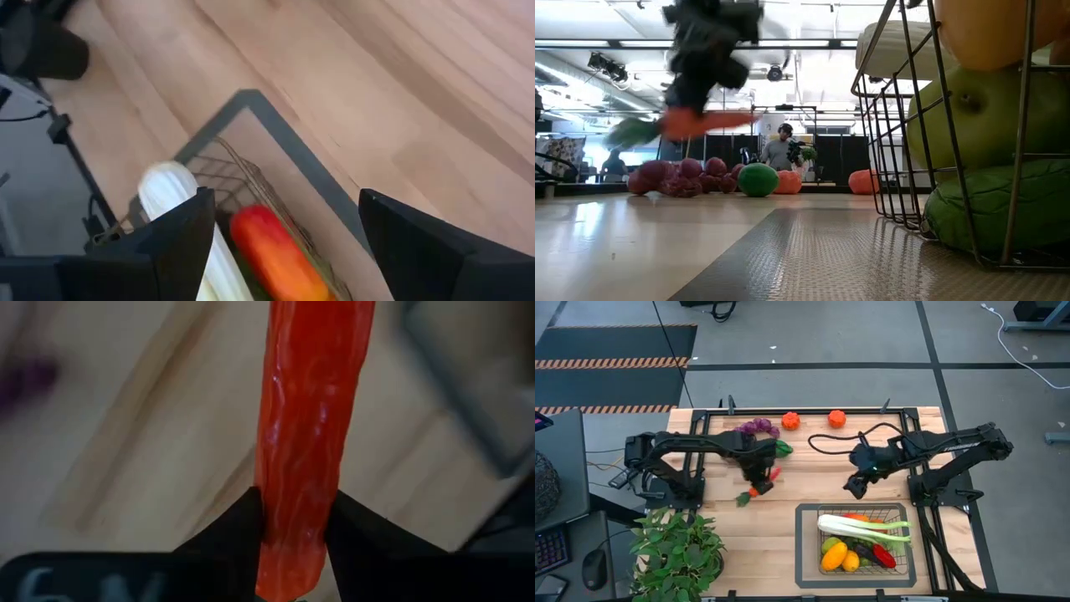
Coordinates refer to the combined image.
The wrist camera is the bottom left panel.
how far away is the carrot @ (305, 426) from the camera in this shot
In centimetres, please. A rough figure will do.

8 cm

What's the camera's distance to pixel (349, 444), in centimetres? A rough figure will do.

23 cm

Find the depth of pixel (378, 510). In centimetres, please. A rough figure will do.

28 cm

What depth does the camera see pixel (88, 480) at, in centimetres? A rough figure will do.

18 cm

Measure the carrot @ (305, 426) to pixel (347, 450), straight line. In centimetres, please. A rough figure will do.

17 cm

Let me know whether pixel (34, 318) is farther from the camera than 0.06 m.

yep

